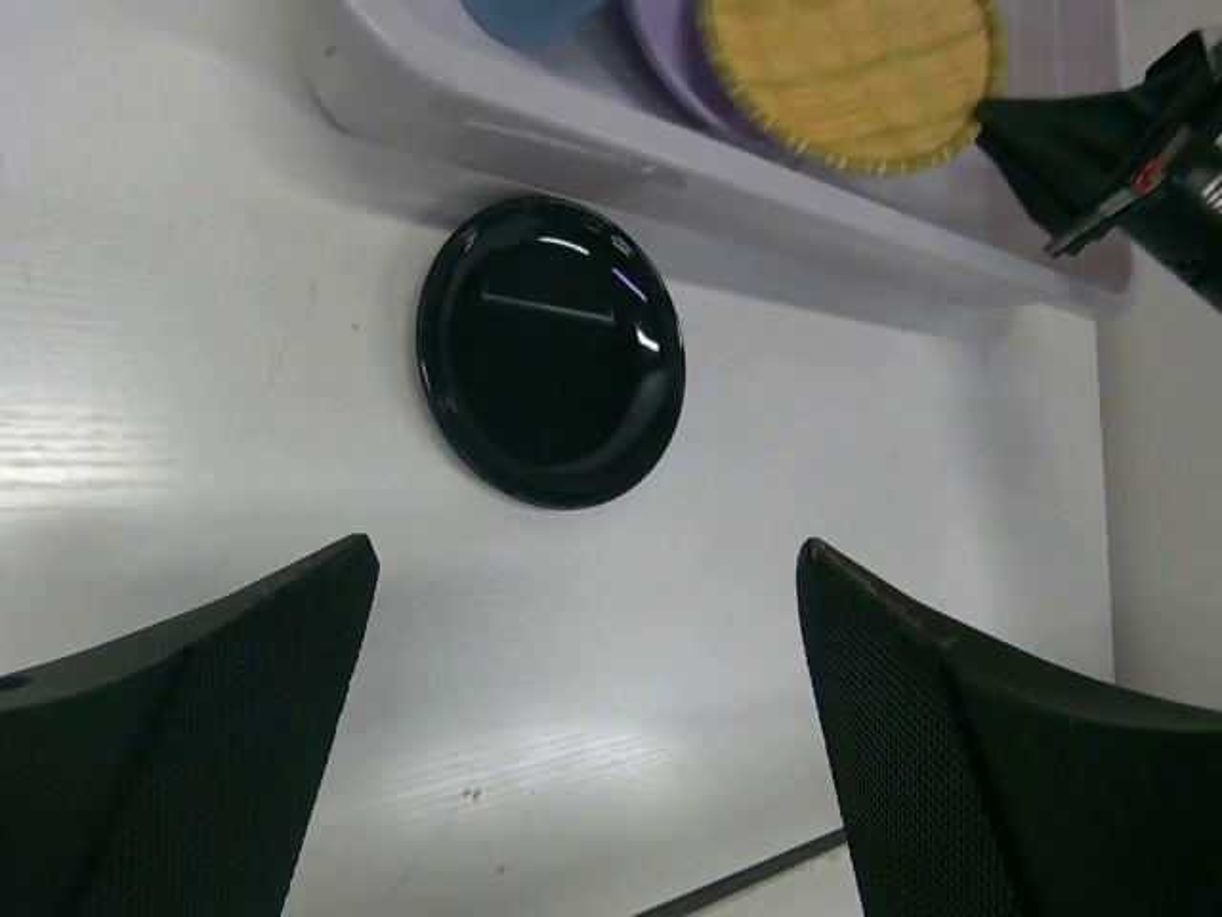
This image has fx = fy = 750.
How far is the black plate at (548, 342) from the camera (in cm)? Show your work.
Real size ≈ 14.7 cm
Edges: (480, 212), (621, 494)
Apparent size = √((621 − 480)² + (494 − 212)²) = 315 px
Depth = focal length × real size / apparent size = 750 × 14.7 / 315 = 35.0 cm
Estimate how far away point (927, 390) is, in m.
0.573
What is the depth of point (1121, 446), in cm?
76.7
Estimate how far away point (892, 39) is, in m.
0.399
